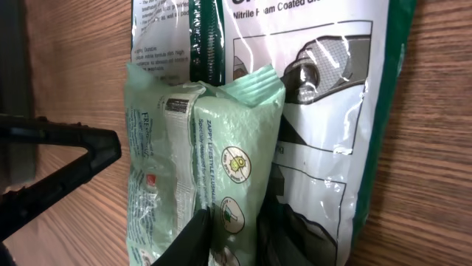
**An arm moving in from the image's left side grabs the first object it reaches horizontally. Which is it, the packet near column 202, row 126 or the package near column 330, row 41? Format: JSON**
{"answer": "the packet"}

**Does the package near column 330, row 41 fall inside the left half of the frame? Format: JSON**
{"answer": "no"}

